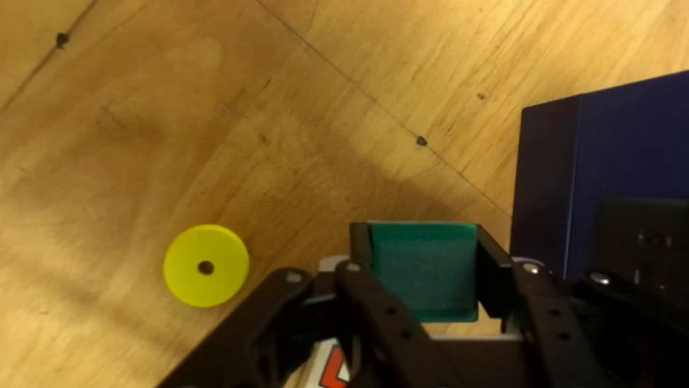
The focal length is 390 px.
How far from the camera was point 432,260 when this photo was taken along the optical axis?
0.486 ft

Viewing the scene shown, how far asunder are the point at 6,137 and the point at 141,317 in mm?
93

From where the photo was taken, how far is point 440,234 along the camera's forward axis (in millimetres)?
150

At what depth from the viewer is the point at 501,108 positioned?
0.217 meters

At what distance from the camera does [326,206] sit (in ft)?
0.645

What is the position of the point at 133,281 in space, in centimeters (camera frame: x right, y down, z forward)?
(-9.5, 3.8, 17.7)

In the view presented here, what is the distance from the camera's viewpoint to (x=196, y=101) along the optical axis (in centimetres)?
17.9

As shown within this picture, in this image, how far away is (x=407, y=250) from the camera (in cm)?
14.9

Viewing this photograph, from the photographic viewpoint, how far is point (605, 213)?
0.145 meters

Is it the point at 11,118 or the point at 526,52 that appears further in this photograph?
the point at 526,52

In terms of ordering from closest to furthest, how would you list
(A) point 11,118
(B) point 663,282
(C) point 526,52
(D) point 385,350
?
(D) point 385,350 < (B) point 663,282 < (A) point 11,118 < (C) point 526,52

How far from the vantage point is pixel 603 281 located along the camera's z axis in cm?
11.6

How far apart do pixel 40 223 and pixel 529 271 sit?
192 millimetres

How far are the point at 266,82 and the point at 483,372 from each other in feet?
0.498

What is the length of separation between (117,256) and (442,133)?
16.7cm

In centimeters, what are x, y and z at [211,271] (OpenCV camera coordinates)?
(-6.1, 3.4, 18.0)

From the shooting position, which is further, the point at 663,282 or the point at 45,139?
the point at 45,139
